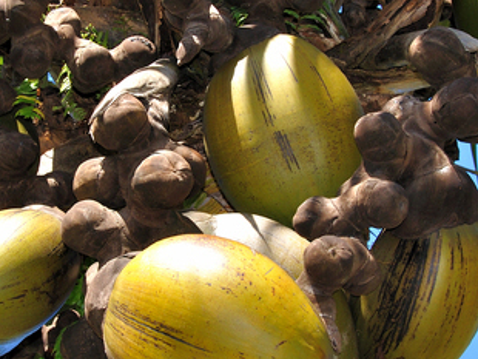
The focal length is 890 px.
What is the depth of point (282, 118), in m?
1.638
